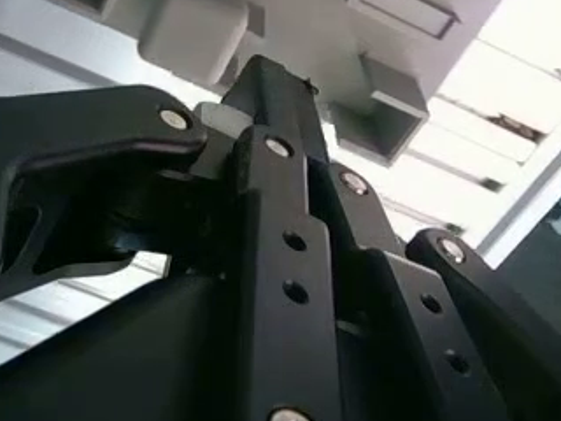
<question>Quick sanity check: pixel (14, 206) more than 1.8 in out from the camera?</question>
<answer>Yes</answer>
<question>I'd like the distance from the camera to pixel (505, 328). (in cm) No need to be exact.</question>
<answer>Approximately 11 cm.</answer>
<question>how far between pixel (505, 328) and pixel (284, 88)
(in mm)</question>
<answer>They're about 74 mm apart.</answer>
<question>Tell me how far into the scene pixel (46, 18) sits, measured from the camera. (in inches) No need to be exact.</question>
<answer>Roughly 14 in from the viewpoint.</answer>
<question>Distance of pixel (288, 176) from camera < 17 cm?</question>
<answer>Yes</answer>
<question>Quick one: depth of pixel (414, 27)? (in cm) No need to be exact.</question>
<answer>I'd estimate 35 cm.</answer>
